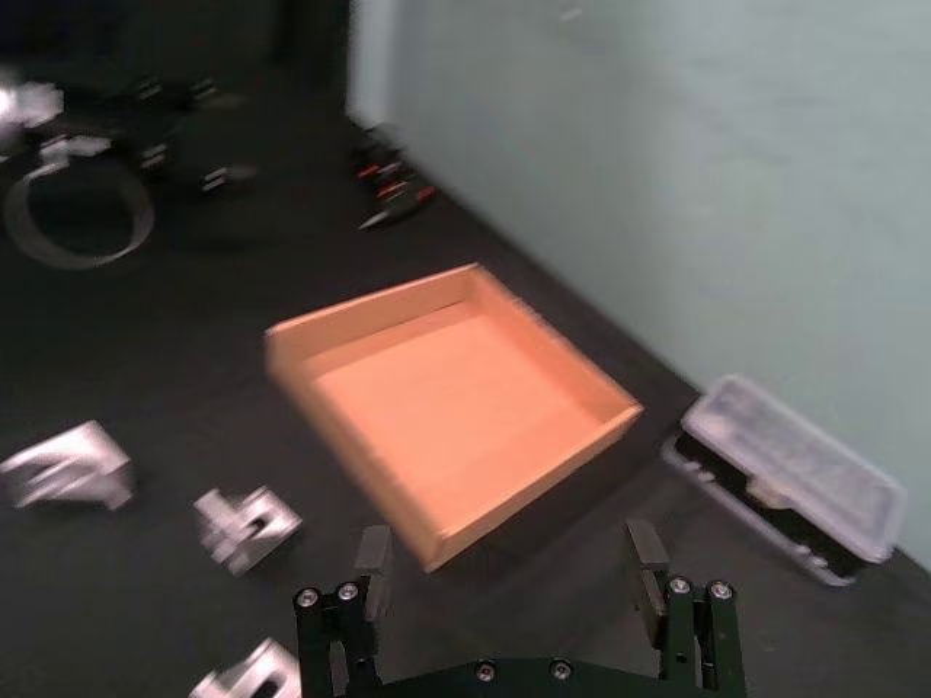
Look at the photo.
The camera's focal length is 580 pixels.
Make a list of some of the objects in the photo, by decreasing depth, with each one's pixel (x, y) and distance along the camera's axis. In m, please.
black red tool: [397, 189], 0.627 m
orange cardboard box: [454, 406], 0.448 m
clear plastic case: [789, 461], 0.427 m
silver metal bracket: [82, 463], 0.308 m
silver metal bracket: [237, 532], 0.291 m

